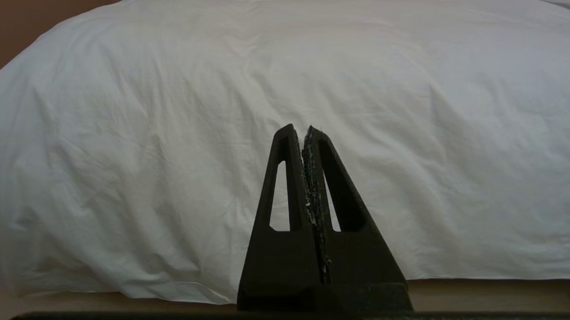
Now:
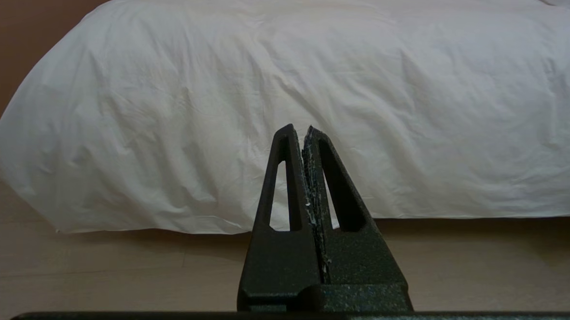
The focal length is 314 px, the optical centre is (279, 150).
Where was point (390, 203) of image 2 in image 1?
[411, 264]
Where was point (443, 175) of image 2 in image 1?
[478, 236]
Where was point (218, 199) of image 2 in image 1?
[200, 270]
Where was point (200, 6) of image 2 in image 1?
[177, 26]
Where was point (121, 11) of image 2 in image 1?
[79, 33]
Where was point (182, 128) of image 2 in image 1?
[152, 186]
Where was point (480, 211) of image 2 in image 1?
[521, 275]
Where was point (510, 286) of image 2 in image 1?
out of view
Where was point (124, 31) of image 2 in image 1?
[80, 60]
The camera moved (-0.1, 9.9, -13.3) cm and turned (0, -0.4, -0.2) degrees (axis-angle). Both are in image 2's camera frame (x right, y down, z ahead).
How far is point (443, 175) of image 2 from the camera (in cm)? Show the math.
Same point in image 1: (478, 236)
Lens distortion: small
With the camera's turn undone = (478, 236) rotated by (0, 0.4, 0.2) degrees = (481, 237)
Parallax in y = 237 - 175 = 62 px
Pixels from centre = 237 - 150 = 87 px
Depth = (focal length * move down - pixels from centre * move ahead) / parallax = (314 * 9.9 - 87 * (-13.3)) / 62 = (3108.6 - (-1157.1)) / 62 = 4265.7 / 62 = 68.8 cm
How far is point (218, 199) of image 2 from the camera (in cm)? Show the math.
Same point in image 1: (200, 270)
Lens distortion: small
With the camera's turn undone = (200, 270) rotated by (0, 0.4, 0.2) degrees = (202, 270)
Parallax in y = 270 - 199 = 71 px
Pixels from centre = 270 - 150 = 120 px
Depth = (focal length * move down - pixels from centre * move ahead) / parallax = (314 * 9.9 - 120 * (-13.3)) / 71 = (3108.6 - (-1596)) / 71 = 4704.6 / 71 = 66.3 cm
